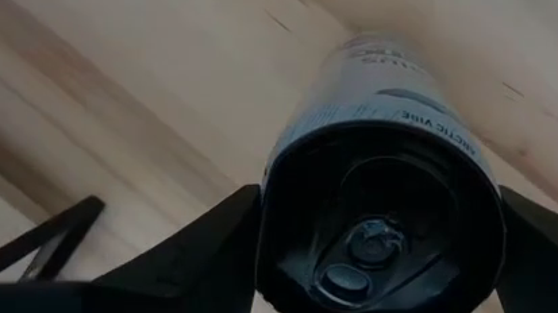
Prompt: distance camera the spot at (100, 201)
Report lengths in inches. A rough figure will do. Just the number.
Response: 12

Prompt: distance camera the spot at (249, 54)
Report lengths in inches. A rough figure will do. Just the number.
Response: 10

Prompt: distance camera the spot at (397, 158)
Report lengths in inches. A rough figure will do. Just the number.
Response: 3

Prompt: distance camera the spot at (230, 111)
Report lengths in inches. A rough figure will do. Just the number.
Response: 10

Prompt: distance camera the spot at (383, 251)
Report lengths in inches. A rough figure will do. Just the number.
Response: 4

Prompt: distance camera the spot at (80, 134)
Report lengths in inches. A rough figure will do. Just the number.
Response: 12

